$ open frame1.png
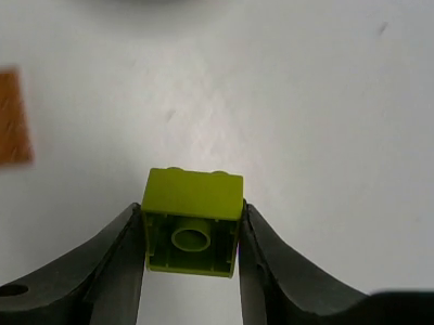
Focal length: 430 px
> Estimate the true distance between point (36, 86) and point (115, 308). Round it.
9in
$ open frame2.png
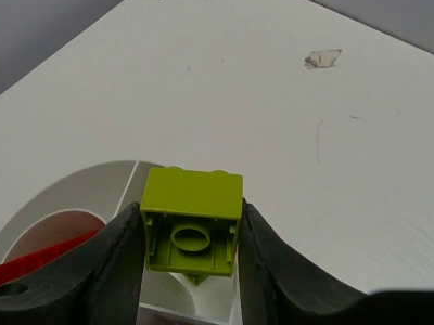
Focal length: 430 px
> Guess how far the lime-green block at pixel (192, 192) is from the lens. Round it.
5in
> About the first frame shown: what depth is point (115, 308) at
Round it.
4in
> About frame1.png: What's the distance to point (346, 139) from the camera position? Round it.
13in
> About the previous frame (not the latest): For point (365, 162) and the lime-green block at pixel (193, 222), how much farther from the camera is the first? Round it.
8in
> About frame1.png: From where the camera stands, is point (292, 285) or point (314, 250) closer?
Point (292, 285)
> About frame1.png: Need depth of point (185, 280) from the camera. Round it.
12in
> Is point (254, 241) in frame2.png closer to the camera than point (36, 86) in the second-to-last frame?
Yes
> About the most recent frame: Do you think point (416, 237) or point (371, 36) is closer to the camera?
Point (416, 237)
